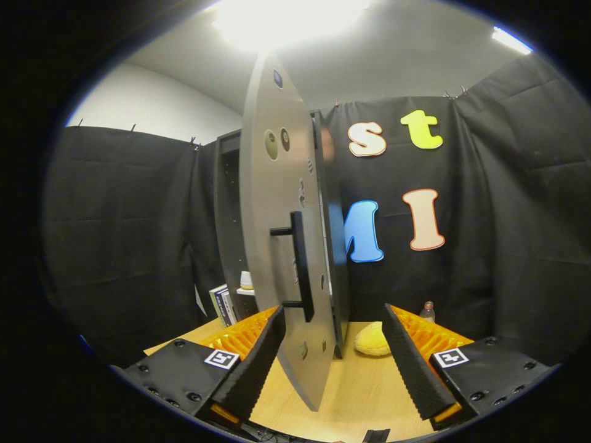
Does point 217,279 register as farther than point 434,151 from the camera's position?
Yes

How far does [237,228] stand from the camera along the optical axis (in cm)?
74.8

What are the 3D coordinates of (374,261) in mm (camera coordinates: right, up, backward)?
(352, -206, -842)

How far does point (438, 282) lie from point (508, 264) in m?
0.36

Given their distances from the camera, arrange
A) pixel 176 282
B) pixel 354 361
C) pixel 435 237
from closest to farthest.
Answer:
pixel 354 361
pixel 435 237
pixel 176 282

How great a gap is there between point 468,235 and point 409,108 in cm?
83.1

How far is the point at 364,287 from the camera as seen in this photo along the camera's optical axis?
2.784 ft

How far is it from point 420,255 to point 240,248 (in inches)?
29.90

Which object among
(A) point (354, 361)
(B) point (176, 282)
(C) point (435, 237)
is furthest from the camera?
(B) point (176, 282)

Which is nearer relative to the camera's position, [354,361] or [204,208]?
[354,361]

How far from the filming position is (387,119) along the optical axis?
0.86m

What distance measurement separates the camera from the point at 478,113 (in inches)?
21.25

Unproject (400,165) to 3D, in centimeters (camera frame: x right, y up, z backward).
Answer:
(47.9, 31.1, -82.3)

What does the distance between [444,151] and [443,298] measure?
0.83 m

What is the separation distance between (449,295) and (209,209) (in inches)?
56.33

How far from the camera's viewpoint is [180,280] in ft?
3.53

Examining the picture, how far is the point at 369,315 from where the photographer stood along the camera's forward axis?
2.715 feet

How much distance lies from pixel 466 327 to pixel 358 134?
4.223 feet

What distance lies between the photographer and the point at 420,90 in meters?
0.81

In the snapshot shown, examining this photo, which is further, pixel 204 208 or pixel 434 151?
pixel 204 208

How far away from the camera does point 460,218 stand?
0.68m

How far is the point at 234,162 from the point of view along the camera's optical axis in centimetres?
78.1

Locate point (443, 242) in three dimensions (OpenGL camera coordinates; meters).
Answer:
(0.649, -0.105, -0.716)
